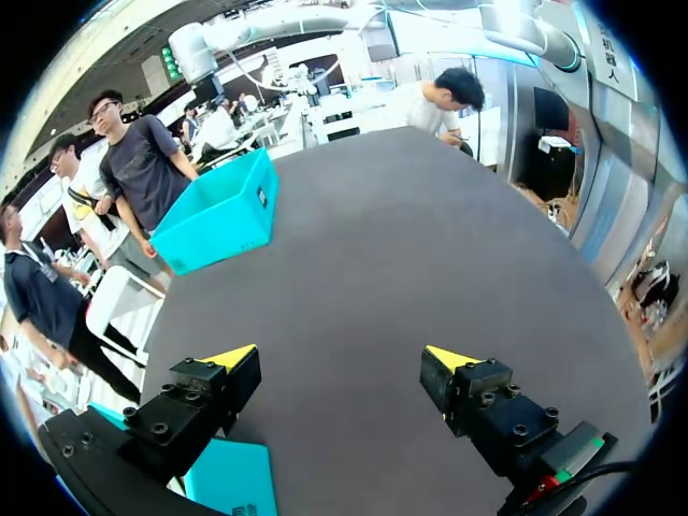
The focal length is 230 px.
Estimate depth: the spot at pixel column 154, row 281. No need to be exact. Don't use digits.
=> one thousand one hundred seventy-eight millimetres
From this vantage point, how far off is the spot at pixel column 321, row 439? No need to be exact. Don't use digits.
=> two hundred seventeen millimetres
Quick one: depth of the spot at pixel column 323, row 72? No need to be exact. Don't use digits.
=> two thousand five hundred fifty-eight millimetres
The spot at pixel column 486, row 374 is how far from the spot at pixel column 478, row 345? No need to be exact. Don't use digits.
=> two hundred forty-one millimetres
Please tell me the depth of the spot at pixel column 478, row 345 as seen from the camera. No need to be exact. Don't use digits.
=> two hundred fifty-one millimetres
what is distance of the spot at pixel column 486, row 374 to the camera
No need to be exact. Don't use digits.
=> sixty-two millimetres
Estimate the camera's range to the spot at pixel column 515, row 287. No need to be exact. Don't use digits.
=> two hundred eighty-seven millimetres
